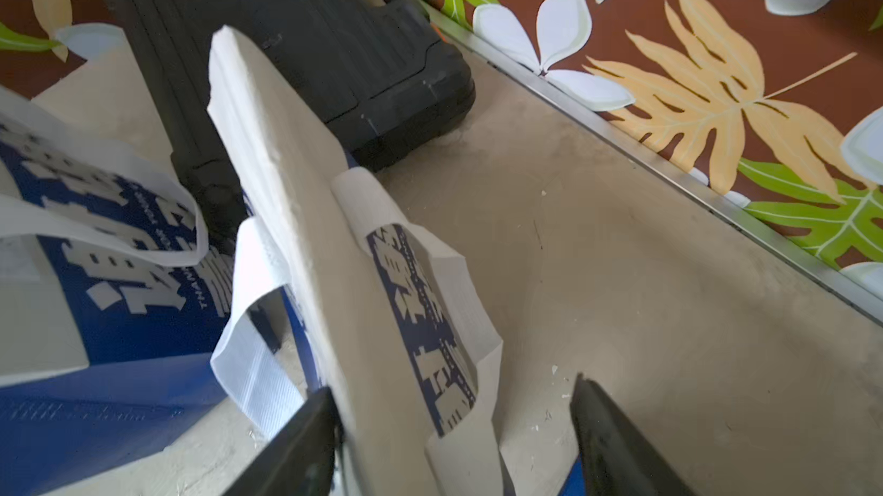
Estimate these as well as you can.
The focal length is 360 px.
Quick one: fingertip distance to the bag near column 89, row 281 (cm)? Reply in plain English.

Measured at the fingertips, my distance to the bag near column 89, row 281 is 22 cm.

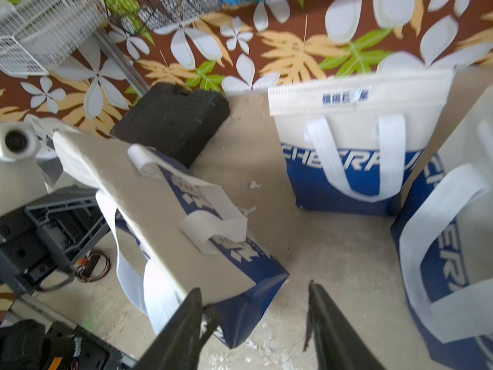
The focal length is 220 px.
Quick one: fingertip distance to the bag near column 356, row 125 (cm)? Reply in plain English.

Measured at the fingertips, my distance to the bag near column 356, row 125 is 24 cm.

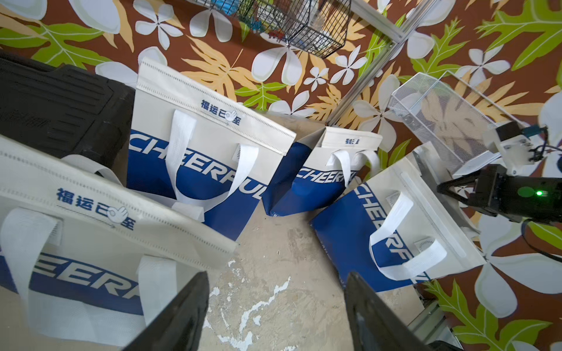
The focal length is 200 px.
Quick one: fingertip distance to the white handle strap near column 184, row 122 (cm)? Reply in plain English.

Measured at the fingertips, my distance to the white handle strap near column 184, row 122 is 21 cm.

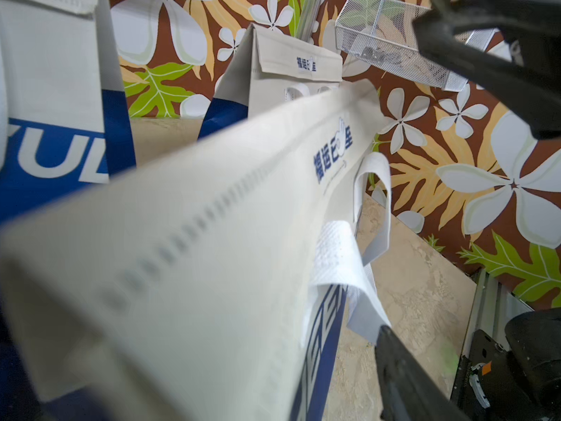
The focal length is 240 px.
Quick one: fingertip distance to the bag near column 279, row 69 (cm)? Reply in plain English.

Measured at the fingertips, my distance to the bag near column 279, row 69 is 22 cm.

